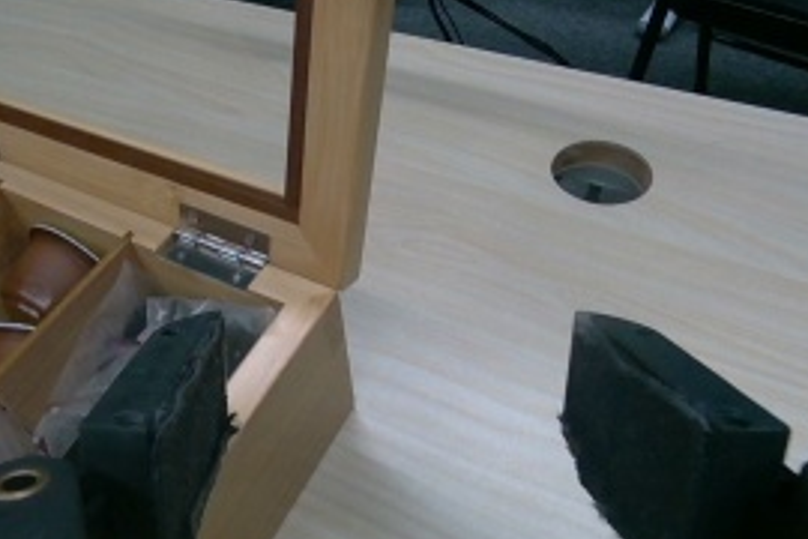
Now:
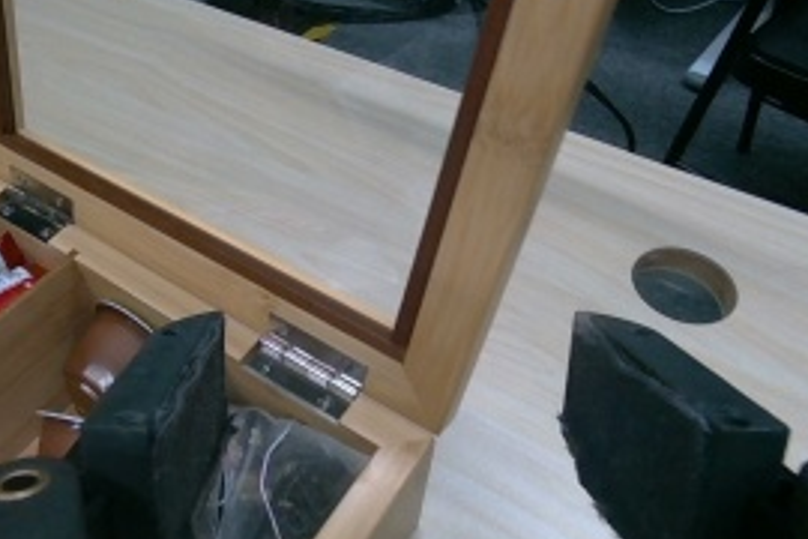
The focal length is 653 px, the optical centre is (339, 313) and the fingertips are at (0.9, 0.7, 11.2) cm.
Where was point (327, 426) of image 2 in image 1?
[240, 298]
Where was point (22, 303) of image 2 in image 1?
out of view
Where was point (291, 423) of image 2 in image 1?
[207, 302]
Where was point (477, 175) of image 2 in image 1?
[324, 15]
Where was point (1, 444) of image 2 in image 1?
out of view
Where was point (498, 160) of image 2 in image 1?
out of view
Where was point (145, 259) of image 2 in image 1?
[66, 177]
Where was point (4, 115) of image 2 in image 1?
out of view
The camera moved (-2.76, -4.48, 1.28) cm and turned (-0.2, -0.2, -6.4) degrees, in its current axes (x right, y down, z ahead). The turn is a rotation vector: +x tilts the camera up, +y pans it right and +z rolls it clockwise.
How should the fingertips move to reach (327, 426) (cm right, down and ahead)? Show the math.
In image 1: (240, 298)
Lens distortion: small
With the camera's turn undone = (240, 298) rotated by (0.2, 0.2, 6.4) degrees = (245, 285)
Shift in y = 285 − 426 = -141 px
Pixels from centre = 285 − 313 = -28 px
Depth = (focal length × move down − pixels from centre × move ahead) ÷ shift = (653 × (-4.48) − (-28) × 1.28) ÷ (-141) = (-2925.44 − (-35.84)) ÷ (-141) = -2889.6 ÷ (-141) = 20.5 cm
Right of the camera = (x − centre x) × depth ÷ focal length = (327 − 339) × 20.5 ÷ 653 = -0.4 cm
Down from the camera = (y − centre y) × depth ÷ focal length = (426 − 313) × 20.5 ÷ 653 = 3.5 cm
From the fingertips = (right, down, depth) − fingertips = (-0.4, 3.5, 20.5) − (0.9, 0.7, 11.2) = (-1.3, 2.8, 9.3) cm
Is that point where the fingertips would close? no
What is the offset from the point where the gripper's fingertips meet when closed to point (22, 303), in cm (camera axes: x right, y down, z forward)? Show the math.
In image 1: out of view, so can't triangulate
Depth by eye ≈ 23.1 cm
Right of the camera = (x − centre x) × depth ÷ focal length = (22 − 339) × 23.1 ÷ 653 = -11.2 cm
Down from the camera = (y − centre y) × depth ÷ focal length = (303 − 313) × 23.1 ÷ 653 = -0.4 cm
From the fingertips = (right, down, depth) − fingertips = (-11.2, -0.4, 23.1) − (0.9, 0.7, 11.2) = (-12.1, -1.1, 11.9) cm
Is that point where the fingertips would close? no
